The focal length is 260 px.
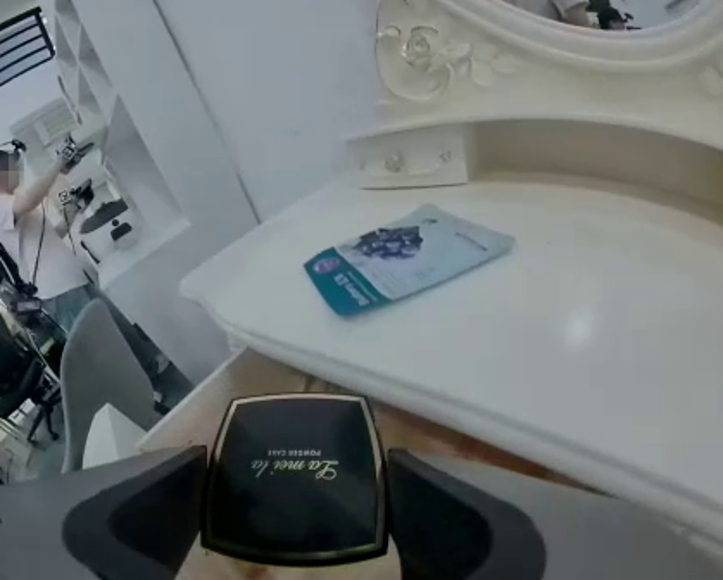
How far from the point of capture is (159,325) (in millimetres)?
702

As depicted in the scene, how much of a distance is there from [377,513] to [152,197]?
161.9cm

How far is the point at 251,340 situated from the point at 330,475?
0.129 metres

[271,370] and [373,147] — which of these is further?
[373,147]

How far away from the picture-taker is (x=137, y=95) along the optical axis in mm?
521

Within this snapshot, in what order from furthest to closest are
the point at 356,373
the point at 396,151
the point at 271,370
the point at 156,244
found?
1. the point at 156,244
2. the point at 396,151
3. the point at 271,370
4. the point at 356,373

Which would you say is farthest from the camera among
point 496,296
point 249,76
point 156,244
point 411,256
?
point 156,244

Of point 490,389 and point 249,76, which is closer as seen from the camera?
point 490,389

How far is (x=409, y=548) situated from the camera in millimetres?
73

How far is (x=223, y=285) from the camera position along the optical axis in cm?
27.3

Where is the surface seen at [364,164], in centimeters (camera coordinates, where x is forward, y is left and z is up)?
(39.2, -1.1, 19.1)

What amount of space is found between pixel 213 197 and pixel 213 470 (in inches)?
37.00

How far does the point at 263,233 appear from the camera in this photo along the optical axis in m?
0.388

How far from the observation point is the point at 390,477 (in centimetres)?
9.3

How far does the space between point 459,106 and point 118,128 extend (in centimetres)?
126.0

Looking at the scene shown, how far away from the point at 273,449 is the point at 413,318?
4.22 inches

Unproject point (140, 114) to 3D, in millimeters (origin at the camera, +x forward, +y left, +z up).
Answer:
(547, 628, 569)

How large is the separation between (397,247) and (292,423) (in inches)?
6.79

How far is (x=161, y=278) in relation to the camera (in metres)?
0.692

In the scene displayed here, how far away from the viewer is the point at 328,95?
514 mm

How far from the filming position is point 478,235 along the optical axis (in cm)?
22.1

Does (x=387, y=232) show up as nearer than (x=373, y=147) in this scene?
Yes

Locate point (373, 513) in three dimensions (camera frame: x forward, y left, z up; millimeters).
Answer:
(81, -9, -84)
